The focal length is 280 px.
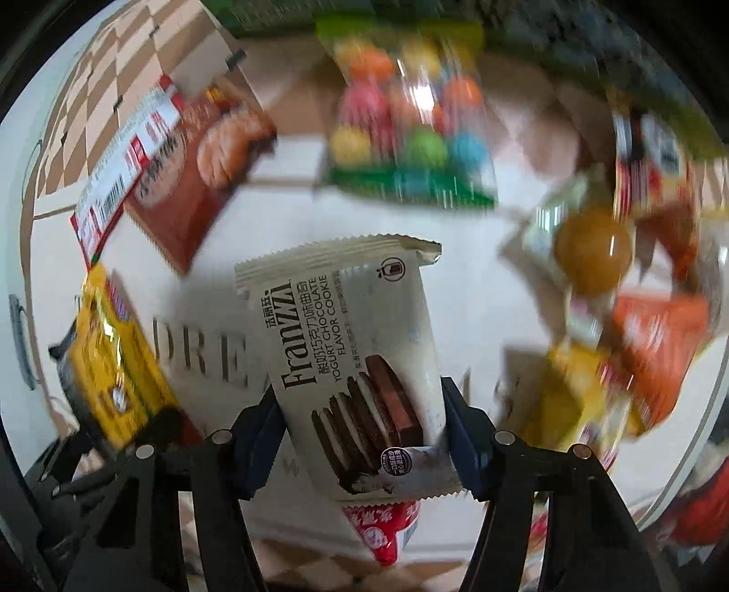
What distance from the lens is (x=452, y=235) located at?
9.6 centimetres

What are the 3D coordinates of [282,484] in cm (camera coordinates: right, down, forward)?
(-4.4, 9.5, 12.5)

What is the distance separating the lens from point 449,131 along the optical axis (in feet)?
0.286

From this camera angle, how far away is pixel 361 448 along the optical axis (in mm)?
89

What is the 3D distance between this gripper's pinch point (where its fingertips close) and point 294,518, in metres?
0.101

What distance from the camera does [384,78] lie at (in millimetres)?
82

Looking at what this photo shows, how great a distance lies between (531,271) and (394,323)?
0.060m

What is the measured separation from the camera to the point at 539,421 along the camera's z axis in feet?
0.346

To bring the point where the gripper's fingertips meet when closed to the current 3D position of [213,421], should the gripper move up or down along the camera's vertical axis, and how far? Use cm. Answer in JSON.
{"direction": "down", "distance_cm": 2.2}

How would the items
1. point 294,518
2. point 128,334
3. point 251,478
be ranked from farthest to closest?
point 294,518
point 128,334
point 251,478

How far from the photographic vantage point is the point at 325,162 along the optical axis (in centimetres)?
9.4

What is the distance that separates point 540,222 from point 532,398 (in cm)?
7.6

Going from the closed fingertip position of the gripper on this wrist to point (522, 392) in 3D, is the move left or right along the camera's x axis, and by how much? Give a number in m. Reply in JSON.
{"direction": "right", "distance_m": 0.068}

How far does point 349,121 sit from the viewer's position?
8.9cm

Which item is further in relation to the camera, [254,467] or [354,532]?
[354,532]

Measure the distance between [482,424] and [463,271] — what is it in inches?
2.14

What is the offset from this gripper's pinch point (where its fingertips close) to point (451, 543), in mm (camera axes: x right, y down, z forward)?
(56, 118, 2)

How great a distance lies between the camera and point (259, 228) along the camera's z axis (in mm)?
100

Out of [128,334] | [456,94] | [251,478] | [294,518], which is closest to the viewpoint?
[251,478]

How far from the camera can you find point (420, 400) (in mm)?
87

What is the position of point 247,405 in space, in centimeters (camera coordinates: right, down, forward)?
(-5.4, 4.5, 11.6)

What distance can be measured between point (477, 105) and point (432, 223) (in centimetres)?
5.5

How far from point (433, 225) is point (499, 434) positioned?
2.91 inches

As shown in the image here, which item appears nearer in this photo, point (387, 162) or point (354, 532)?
point (387, 162)

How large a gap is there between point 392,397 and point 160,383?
0.121 meters

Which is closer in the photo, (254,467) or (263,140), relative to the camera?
(254,467)

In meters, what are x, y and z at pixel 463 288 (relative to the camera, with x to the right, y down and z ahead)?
(0.036, -0.007, 0.099)
